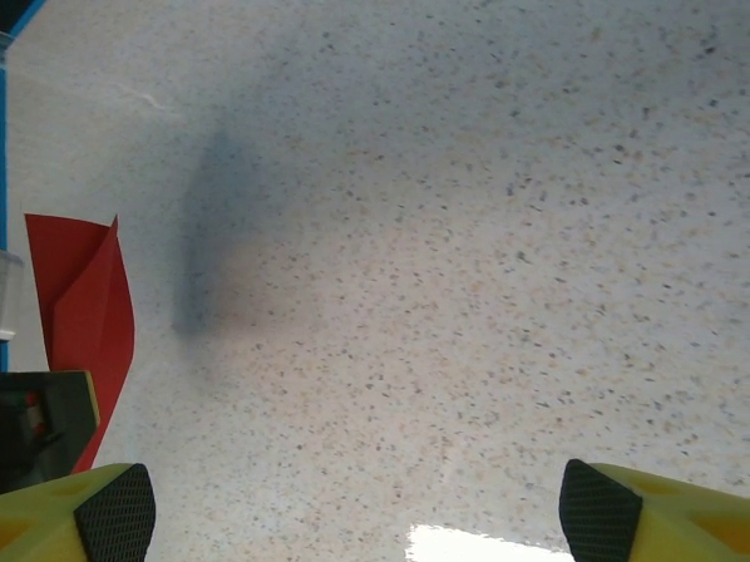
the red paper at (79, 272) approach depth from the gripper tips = 0.190 metres.
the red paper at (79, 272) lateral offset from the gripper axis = 0.158 metres left.
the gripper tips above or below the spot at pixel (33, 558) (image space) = Above.
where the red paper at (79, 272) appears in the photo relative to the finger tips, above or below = Above.
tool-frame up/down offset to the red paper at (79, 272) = 0.034 metres down.
